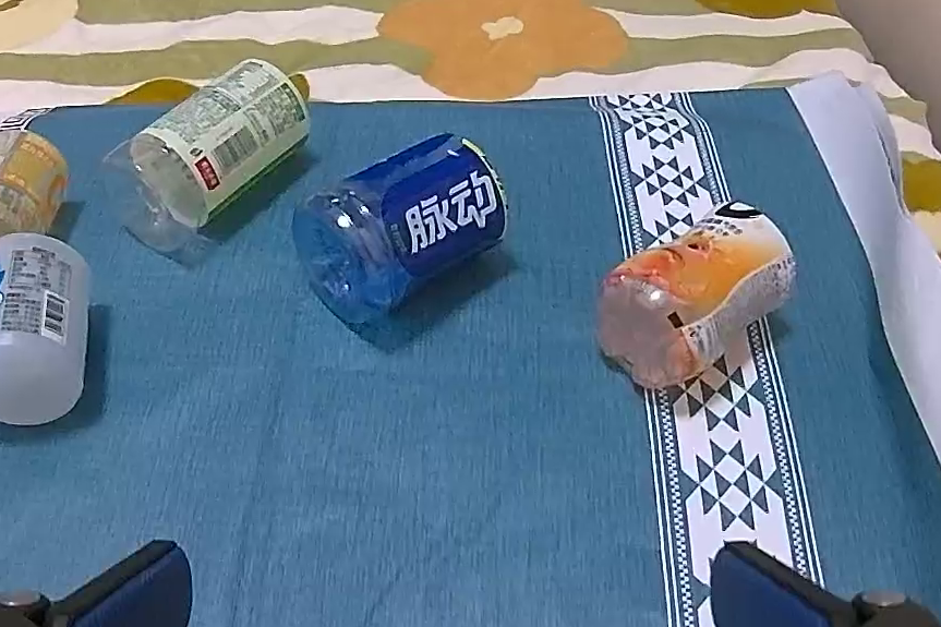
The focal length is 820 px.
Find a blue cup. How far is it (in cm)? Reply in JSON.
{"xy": [401, 227], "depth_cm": 35.3}
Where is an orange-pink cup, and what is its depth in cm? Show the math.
Position in the image: (696, 309)
Endpoints: (653, 247), (733, 341)
Apparent span = sqrt((733 - 653)^2 + (341 - 247)^2) = 123 px
Real span ≈ 5.3 cm
Distance from the camera = focal length * real span / apparent span = 820 * 5.3 / 123 = 35.3 cm
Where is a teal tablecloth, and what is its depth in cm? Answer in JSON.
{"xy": [434, 472], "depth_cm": 34.3}
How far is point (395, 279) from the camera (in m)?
0.356
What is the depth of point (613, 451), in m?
0.348
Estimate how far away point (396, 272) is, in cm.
35.6
